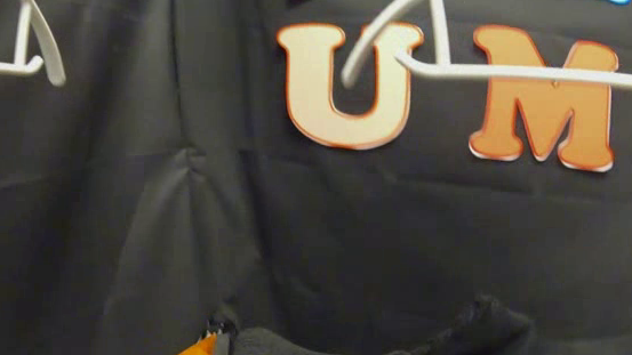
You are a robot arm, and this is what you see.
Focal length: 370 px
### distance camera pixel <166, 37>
0.908m

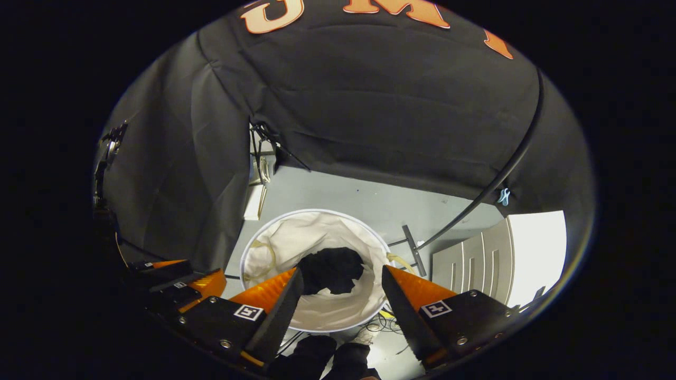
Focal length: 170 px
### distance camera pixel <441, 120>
0.560m

